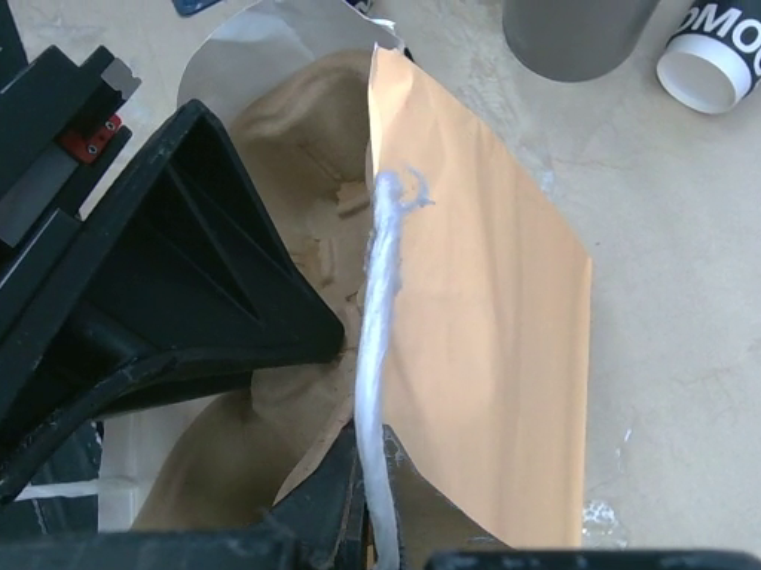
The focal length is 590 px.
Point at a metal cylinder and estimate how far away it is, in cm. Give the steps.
Position in the image: (570, 40)
Opposite edges: (507, 40), (636, 40)
Span in the image = 636 - 507 = 129 px
True span ≈ 9.1 cm
Depth = focal length * true span / span in the image = 590 * 9.1 / 129 = 41.6 cm
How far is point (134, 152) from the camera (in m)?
0.464
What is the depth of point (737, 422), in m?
0.408
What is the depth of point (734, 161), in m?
0.424
